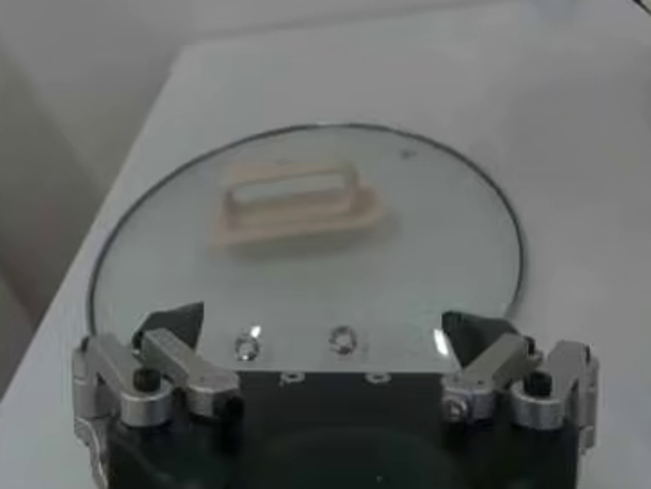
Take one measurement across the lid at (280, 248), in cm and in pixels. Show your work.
Actual size ≈ 28.2 cm
Edge pixels: (103, 248), (522, 248)
Size in the image = 522 − 103 = 419 px
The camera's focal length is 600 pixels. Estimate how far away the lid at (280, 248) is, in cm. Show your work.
Distance from the camera = focal length × actual size / size in the image = 600 × 28.2 / 419 = 40.4 cm
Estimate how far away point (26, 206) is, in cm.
87.0
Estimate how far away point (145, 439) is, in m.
0.141
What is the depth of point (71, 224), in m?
0.891
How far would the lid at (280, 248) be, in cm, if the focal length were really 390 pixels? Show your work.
Distance from the camera = focal length × actual size / size in the image = 390 × 28.2 / 419 = 26.2 cm
